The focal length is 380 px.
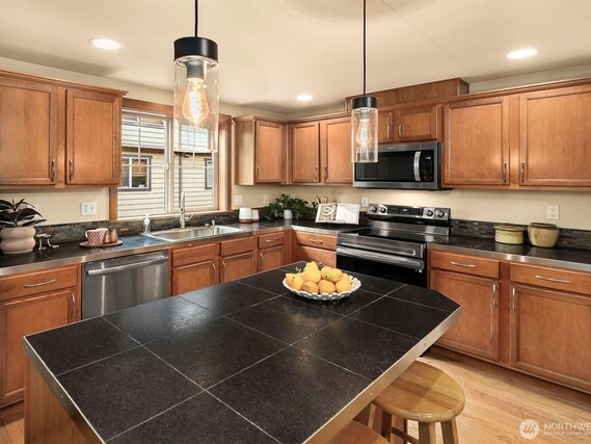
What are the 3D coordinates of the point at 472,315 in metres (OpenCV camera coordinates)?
(1.37, 0.73, 2.98)

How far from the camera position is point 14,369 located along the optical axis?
7.49 ft

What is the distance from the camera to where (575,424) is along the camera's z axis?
2.37m

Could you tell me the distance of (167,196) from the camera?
3914mm

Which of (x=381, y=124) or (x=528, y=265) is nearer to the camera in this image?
(x=528, y=265)

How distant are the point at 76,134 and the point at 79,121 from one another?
11cm

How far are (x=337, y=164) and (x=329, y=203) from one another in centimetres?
57

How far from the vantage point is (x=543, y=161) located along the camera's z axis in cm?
289

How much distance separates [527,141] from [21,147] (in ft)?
12.1

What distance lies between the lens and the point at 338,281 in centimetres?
173

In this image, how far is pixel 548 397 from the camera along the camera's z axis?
2.65 m

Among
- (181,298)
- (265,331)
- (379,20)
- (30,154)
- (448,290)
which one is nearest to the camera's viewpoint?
(265,331)

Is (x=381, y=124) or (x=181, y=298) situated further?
(x=381, y=124)

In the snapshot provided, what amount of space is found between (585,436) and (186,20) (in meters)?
3.34

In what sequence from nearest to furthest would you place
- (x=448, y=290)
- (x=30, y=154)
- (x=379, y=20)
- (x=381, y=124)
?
1. (x=379, y=20)
2. (x=30, y=154)
3. (x=448, y=290)
4. (x=381, y=124)

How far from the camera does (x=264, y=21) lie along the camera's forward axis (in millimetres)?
2146

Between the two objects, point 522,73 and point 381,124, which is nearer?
point 522,73

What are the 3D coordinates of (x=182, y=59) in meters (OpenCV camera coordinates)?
(-0.38, -0.54, 1.24)

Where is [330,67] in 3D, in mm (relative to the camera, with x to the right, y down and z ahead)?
(279, -1232, 3010)

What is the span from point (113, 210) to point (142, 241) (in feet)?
1.55

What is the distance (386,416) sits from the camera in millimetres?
1600

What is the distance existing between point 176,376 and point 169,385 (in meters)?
0.04

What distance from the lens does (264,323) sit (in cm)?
144
